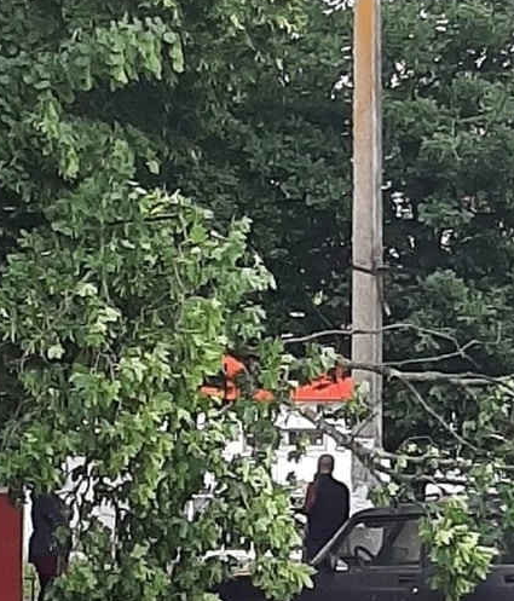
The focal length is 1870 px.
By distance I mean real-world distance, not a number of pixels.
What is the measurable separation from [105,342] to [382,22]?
7741mm

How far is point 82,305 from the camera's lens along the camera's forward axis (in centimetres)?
1349

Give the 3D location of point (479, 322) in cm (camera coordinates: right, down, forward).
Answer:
(226, 22, 1893)

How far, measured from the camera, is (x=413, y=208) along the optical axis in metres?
20.2

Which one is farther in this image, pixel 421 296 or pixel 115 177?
pixel 421 296

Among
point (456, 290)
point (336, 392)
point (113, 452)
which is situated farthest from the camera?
point (336, 392)

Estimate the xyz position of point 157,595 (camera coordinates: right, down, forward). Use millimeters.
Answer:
(-732, 2179, 13815)

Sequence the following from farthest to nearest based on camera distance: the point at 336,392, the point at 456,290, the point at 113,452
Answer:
the point at 336,392, the point at 456,290, the point at 113,452

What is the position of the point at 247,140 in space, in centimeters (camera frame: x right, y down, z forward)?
(-10, -163, 1917)

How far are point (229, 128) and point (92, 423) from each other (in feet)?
19.4

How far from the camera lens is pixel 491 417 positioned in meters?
15.8

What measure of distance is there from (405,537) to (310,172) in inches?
203

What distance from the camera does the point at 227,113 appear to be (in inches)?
705

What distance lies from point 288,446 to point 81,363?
2443mm

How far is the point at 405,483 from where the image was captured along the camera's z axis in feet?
51.0

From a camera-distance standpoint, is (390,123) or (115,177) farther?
(390,123)

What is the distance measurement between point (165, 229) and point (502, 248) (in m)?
6.94

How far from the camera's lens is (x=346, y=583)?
1513 cm

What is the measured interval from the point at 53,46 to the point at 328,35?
5698mm

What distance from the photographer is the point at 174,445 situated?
527 inches

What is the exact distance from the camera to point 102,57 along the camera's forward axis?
45.5 feet

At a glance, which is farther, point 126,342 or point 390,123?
point 390,123

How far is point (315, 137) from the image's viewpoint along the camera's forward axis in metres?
19.4
